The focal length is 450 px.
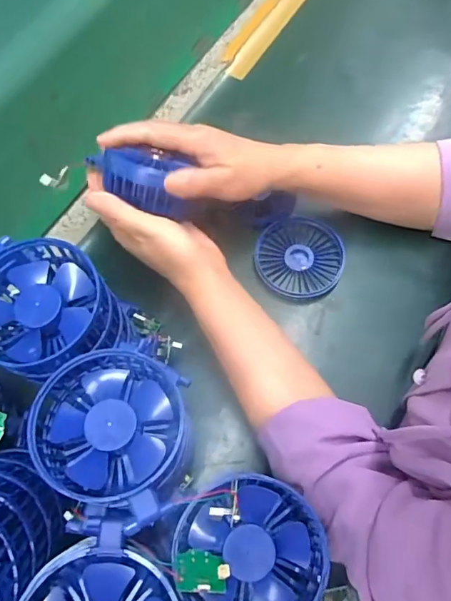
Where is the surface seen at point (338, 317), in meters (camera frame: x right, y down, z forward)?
(0.113, 0.018, 0.453)

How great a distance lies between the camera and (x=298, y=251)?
1.532 feet

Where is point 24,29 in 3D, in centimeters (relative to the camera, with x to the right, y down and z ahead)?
(-27.8, -37.2, 64.4)

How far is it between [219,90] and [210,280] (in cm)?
28.5

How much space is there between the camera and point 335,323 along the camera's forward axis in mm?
451

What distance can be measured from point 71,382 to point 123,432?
56 mm

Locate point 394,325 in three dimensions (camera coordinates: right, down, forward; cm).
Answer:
(16.7, 2.5, 44.9)

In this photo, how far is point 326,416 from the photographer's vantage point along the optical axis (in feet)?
1.102

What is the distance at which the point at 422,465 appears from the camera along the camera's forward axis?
264mm

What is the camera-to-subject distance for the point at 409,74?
56.2 centimetres

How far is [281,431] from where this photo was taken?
0.332 meters

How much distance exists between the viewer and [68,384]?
0.953ft

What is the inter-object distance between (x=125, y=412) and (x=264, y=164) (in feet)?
0.798

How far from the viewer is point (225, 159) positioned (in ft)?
1.280

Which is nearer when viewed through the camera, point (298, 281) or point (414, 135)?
point (298, 281)

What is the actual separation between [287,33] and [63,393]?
51.6 centimetres

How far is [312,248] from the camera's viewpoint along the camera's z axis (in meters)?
0.469

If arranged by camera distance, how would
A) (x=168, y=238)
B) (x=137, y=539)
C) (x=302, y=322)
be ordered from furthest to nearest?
(x=302, y=322) > (x=168, y=238) > (x=137, y=539)

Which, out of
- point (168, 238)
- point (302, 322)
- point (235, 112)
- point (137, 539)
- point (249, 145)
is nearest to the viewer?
point (137, 539)

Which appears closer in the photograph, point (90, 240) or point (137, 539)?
point (137, 539)

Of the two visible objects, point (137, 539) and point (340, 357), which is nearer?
point (137, 539)

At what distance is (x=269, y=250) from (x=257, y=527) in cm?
27.6

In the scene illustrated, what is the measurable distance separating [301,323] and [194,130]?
0.203 meters
